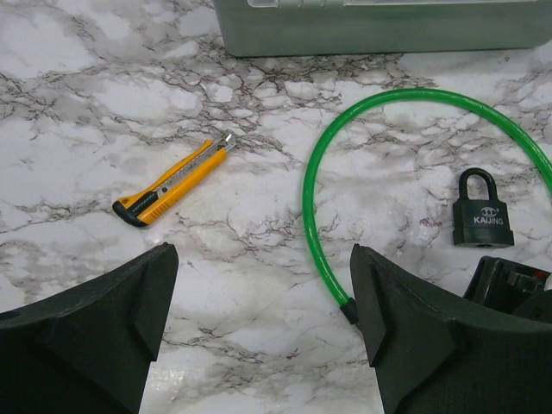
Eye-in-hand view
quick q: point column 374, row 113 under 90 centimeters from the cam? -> yep
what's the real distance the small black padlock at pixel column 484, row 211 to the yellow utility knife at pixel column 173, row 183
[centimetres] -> 32.4 centimeters
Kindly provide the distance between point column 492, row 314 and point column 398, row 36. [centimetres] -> 37.5 centimeters
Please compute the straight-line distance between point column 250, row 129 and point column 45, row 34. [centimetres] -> 26.3 centimeters
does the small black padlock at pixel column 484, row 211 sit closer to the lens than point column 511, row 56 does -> yep
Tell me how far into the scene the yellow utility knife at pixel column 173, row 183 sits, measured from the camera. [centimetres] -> 34.8 centimeters
